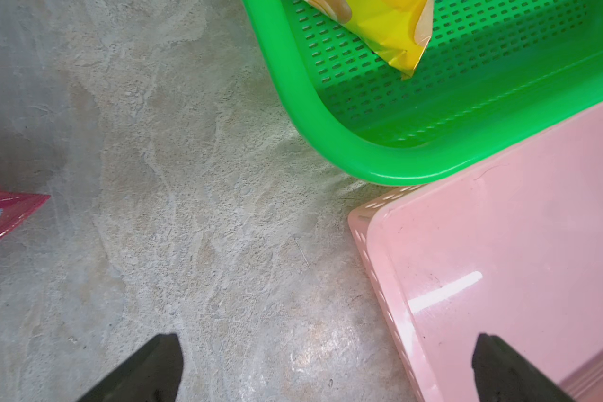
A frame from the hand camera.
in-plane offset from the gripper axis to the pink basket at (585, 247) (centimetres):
23.2 to the right, 10.6 down
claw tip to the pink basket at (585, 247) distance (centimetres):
30.2
